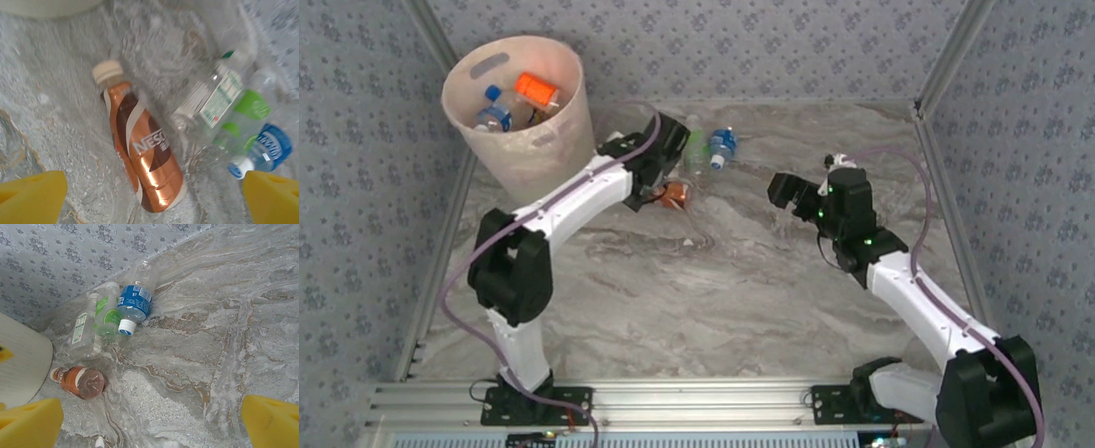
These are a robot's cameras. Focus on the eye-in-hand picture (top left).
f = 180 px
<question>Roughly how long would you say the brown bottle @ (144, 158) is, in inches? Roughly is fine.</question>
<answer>about 6 inches</answer>
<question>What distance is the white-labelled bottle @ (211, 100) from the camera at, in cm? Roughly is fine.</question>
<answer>about 21 centimetres</answer>
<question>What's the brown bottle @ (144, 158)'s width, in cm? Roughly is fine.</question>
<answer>about 5 centimetres</answer>
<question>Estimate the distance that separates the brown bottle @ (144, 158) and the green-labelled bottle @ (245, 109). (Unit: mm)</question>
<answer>about 148 millimetres</answer>
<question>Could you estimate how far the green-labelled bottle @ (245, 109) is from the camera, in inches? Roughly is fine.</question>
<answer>about 9 inches</answer>
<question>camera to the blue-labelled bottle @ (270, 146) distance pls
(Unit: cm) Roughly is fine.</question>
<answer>about 25 centimetres</answer>
